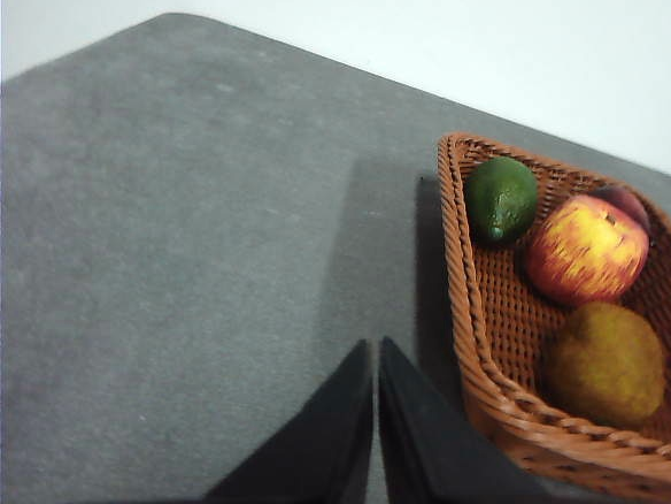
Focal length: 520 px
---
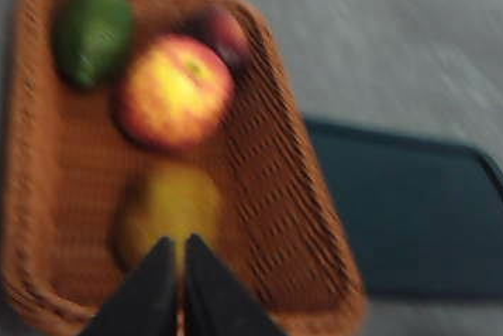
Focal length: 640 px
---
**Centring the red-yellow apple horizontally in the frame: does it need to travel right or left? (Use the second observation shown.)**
Right

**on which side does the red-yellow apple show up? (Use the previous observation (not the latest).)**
Right

